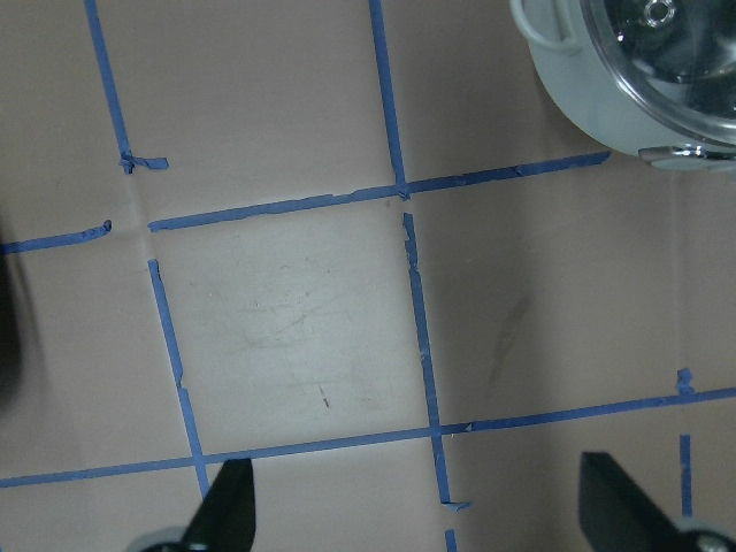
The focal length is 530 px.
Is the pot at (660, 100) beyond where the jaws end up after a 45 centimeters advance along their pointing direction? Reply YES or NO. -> NO
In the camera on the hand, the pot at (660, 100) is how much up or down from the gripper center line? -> 15.0 centimeters up
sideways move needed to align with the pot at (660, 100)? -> 16.9 centimeters to the right
